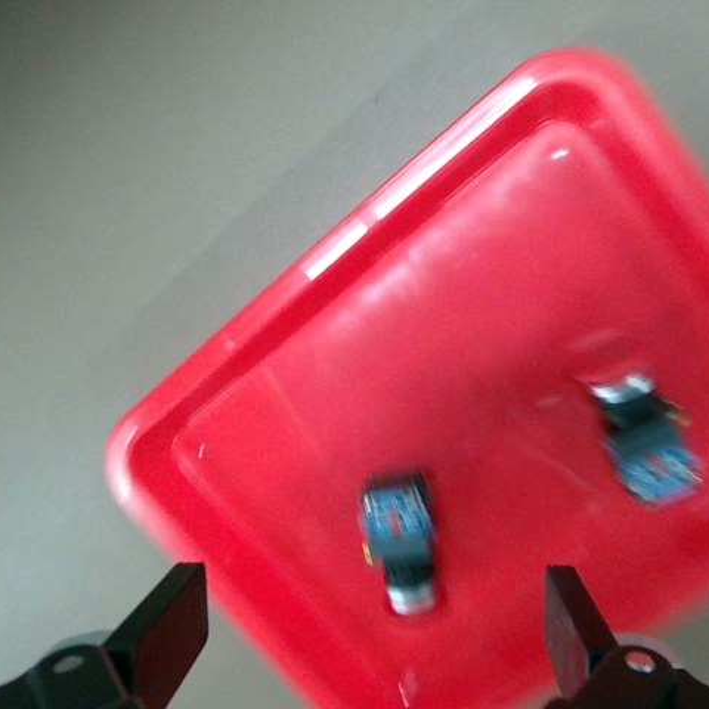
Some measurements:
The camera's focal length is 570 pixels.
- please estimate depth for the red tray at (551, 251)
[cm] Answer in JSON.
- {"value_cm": 29.4}
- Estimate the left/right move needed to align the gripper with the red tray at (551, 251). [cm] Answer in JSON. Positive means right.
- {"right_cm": 8.1}
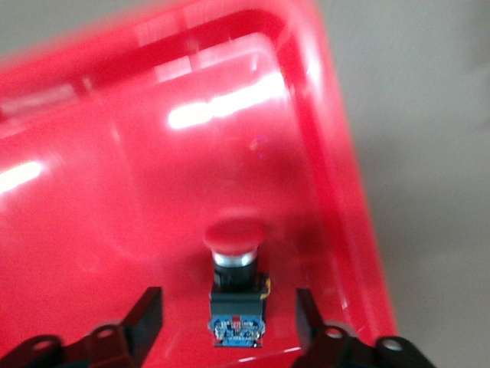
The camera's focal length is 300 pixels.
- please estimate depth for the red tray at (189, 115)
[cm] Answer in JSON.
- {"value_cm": 18.7}
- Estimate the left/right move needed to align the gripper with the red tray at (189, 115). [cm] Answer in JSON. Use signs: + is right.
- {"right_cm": -2.6}
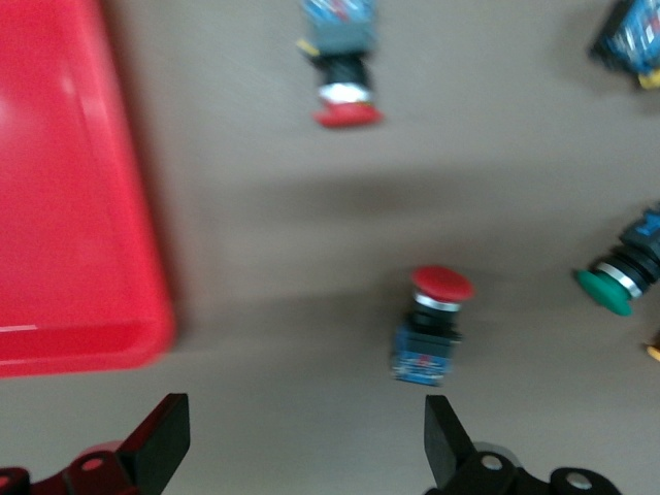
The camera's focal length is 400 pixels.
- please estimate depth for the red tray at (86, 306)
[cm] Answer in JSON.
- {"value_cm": 29.2}
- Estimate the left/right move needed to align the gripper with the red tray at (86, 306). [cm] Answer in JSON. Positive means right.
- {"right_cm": -17.2}
